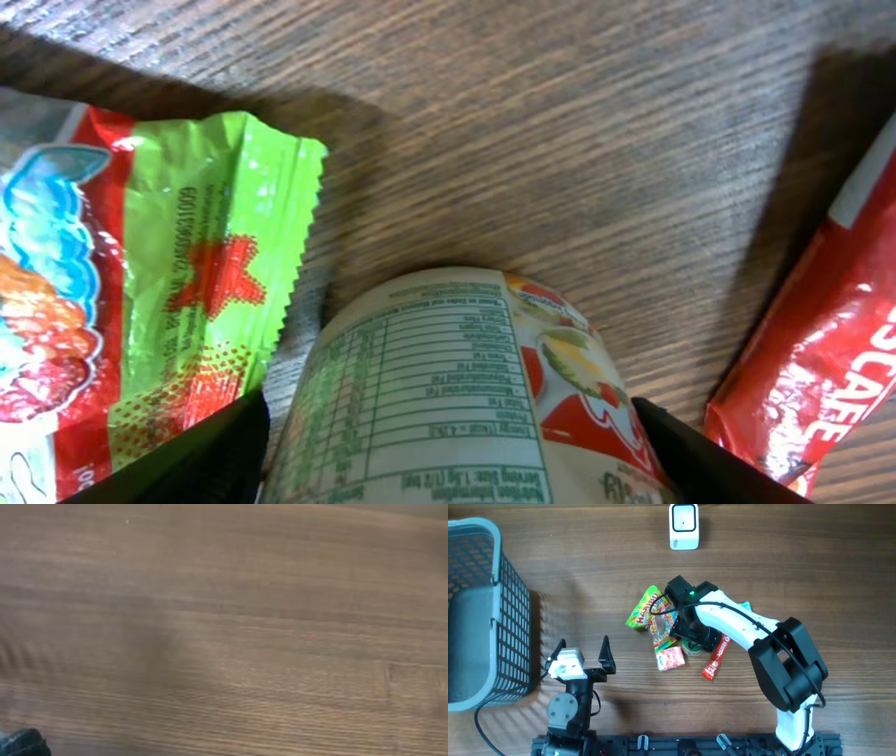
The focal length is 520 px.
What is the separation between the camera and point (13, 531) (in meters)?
0.521

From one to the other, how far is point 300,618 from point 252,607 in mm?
41

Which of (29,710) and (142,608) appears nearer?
(29,710)

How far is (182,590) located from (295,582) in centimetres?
10.0

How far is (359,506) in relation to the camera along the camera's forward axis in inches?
23.58

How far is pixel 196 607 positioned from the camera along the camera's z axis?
1.422 ft

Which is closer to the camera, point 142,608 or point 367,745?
point 367,745

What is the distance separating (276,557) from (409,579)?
0.130 meters

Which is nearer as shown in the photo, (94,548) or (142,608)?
(142,608)

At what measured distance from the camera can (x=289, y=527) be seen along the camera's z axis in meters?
0.553

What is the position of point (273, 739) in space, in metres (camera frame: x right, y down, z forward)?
(0.032, 0.066, 0.325)

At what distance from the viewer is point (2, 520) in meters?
0.541

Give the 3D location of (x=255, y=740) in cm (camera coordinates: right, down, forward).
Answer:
(2.1, 6.6, 32.4)

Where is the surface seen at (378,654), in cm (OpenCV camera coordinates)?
(11.9, 1.9, 38.8)

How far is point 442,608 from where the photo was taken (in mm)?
437

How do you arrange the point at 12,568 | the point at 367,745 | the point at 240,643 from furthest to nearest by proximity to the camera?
1. the point at 12,568
2. the point at 240,643
3. the point at 367,745

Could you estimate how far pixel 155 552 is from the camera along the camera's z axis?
1.641ft

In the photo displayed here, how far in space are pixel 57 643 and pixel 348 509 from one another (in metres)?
0.360

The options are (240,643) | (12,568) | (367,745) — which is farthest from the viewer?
(12,568)

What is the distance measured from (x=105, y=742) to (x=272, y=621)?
158 millimetres

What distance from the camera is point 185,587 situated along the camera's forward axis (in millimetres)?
455

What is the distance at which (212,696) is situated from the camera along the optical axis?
353mm

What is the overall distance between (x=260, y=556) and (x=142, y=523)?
131 millimetres
